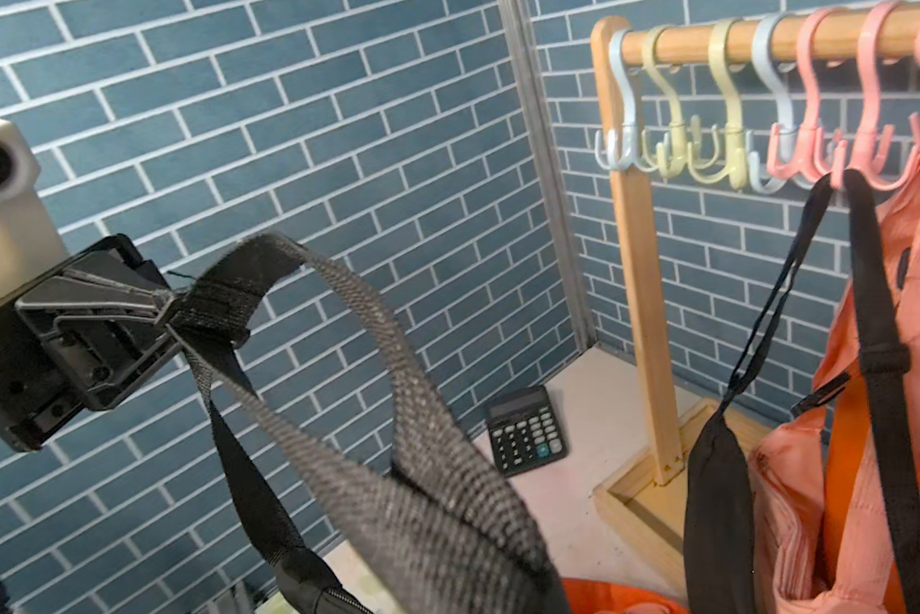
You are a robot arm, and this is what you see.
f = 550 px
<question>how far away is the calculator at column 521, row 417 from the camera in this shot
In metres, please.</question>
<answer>0.932 metres</answer>
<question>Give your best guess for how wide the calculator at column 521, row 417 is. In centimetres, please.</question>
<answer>11.8 centimetres</answer>
